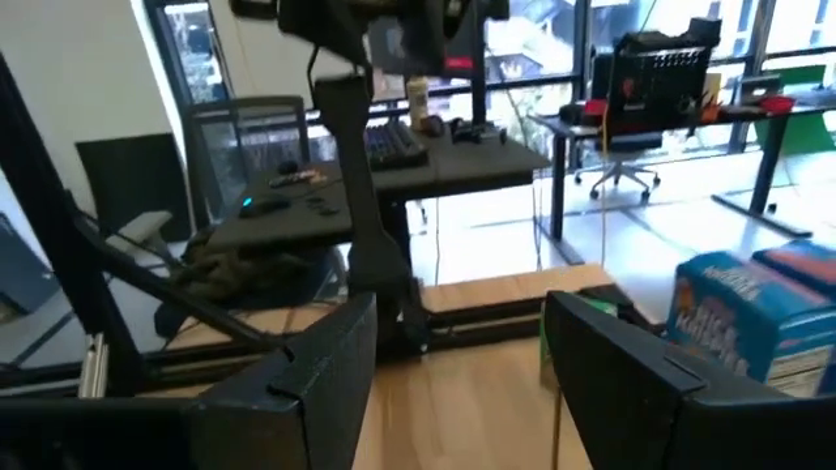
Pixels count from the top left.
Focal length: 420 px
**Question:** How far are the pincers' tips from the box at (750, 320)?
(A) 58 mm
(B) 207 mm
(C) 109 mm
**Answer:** B

